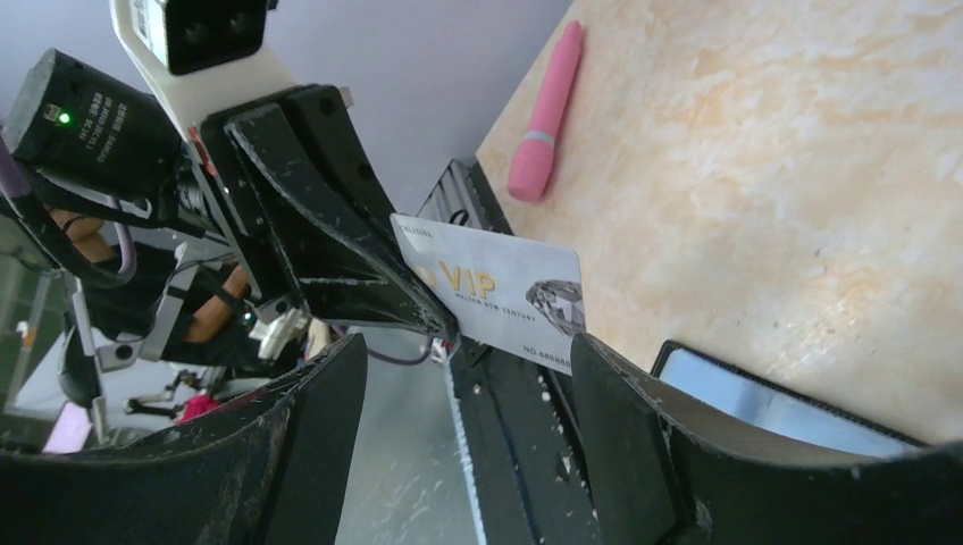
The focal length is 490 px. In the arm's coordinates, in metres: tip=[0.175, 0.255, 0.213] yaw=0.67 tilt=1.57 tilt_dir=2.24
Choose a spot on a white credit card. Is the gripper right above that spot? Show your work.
White credit card: at (503, 278)
Spot straight below the gripper: (798, 474)
Offset right in the picture ≈ 0.005 m, ignoring height (the point only appears left of the landing spot because of the viewpoint)
Offset up in the picture ≈ 0.028 m
Picture right, in the arm's axes = (cos(yaw), sin(yaw)) = (cos(0.67), sin(0.67)) = (0.784, 0.621)
Picture up, in the arm's axes = (-sin(yaw), cos(yaw)) = (-0.621, 0.784)
Move = offset right × picture right + offset up × picture up = 0.005 × (0.784, 0.621) + 0.028 × (-0.621, 0.784) = (-0.013, 0.025) m
New position = tip + move = (0.175, 0.255) + (-0.013, 0.025) = (0.162, 0.280) m
Distance to move = √((-0.013)² + 0.025²) = 0.028 m
Lined up (within 0.02 m)? 0.028 ≥ 0.02, so no
